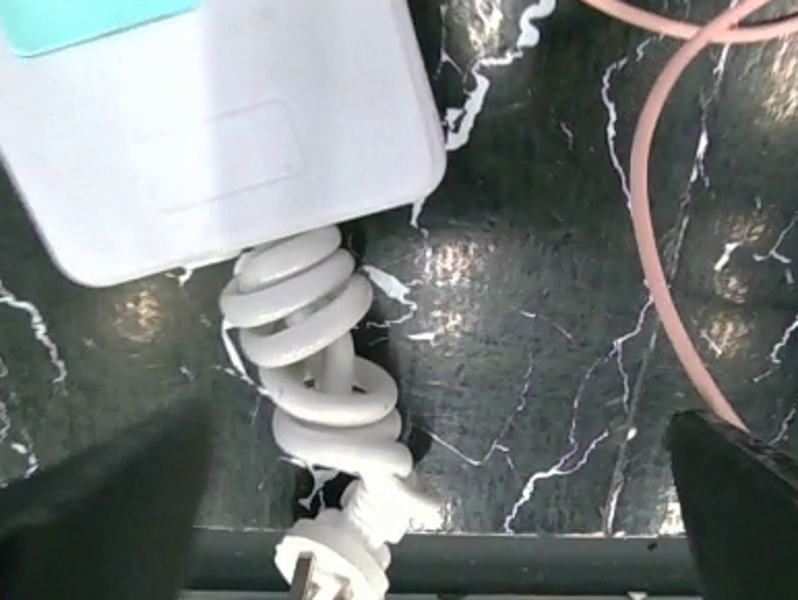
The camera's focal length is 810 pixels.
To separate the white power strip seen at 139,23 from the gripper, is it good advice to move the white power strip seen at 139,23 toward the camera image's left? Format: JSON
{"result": "yes"}

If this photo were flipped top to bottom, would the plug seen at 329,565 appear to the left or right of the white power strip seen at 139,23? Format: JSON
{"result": "right"}

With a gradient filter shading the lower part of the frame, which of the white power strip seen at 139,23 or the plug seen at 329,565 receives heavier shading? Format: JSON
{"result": "the plug"}

